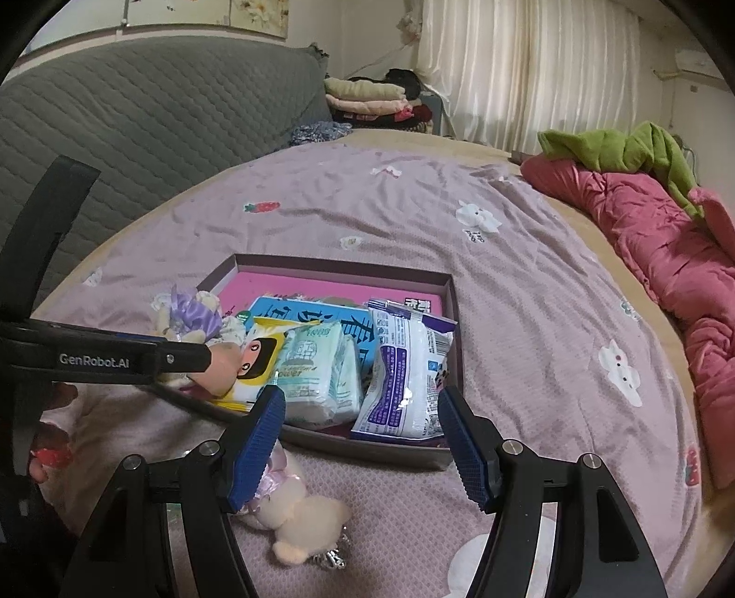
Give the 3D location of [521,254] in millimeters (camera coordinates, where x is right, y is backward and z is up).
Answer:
(255, -427, 77)

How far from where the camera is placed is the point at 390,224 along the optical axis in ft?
1.568

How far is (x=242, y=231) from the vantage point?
1.534 feet

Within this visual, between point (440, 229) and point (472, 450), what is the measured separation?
43.5cm

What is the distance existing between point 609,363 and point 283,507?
37.4 cm

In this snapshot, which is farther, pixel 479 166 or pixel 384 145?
pixel 384 145

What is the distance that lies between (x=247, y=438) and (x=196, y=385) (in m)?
0.188

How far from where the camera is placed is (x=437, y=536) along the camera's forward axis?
143mm

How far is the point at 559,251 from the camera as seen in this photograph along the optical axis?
0.446m

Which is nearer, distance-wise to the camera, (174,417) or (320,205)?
(174,417)

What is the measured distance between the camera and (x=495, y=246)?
43.5 cm

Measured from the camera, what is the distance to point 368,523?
15.3 cm

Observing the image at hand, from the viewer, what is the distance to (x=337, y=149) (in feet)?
2.966

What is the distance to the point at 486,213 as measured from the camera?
53.9 centimetres

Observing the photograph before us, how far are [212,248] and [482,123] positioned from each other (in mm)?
2639

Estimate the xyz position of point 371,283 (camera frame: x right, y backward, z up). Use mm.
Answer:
(5, -364, 20)

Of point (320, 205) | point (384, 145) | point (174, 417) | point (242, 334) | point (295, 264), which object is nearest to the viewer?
point (174, 417)

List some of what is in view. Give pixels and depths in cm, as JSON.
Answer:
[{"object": "small cream plush toy", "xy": [299, 513], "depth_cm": 13.6}]
